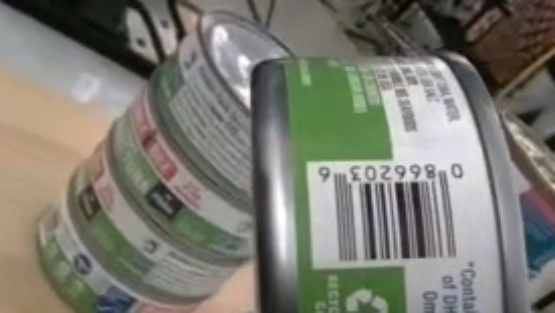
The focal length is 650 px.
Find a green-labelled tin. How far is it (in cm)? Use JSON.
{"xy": [388, 202], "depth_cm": 8.8}
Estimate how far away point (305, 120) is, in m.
0.091
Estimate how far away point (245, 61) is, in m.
0.245
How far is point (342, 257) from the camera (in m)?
0.086
